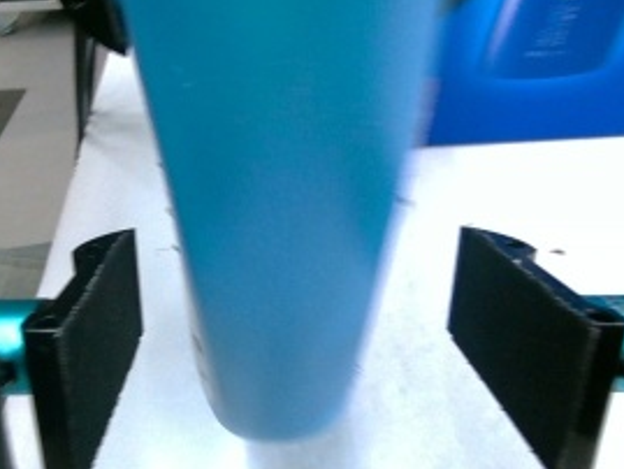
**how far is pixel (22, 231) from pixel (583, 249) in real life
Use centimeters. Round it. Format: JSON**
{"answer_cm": 117}

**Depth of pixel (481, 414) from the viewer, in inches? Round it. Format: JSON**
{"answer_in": 8}

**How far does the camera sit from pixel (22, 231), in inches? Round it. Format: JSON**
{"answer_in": 44}

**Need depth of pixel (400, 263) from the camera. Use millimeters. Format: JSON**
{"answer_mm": 256}

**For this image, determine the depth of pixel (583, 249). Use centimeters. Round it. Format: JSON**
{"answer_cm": 27}

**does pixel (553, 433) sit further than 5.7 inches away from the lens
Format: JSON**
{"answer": false}

